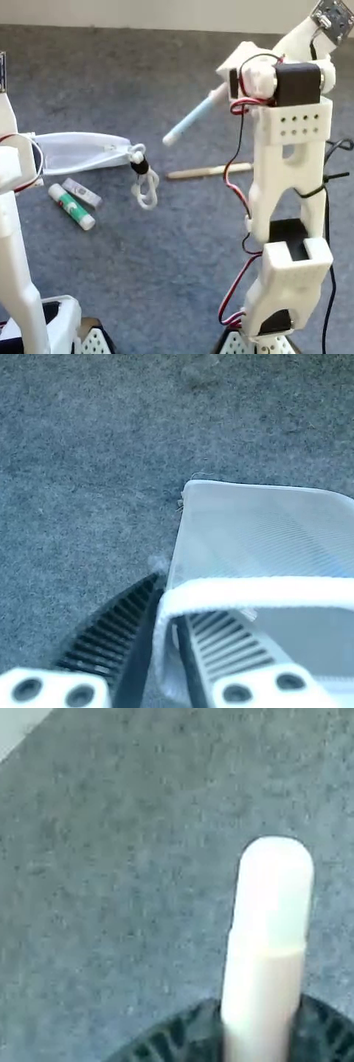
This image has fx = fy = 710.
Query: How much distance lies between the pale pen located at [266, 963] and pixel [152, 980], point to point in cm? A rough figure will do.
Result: 28 cm.
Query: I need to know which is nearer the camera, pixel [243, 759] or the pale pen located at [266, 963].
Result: The pale pen located at [266, 963].
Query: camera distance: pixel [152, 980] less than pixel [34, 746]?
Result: Yes.
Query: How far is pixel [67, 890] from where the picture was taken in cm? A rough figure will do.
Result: 43 cm.
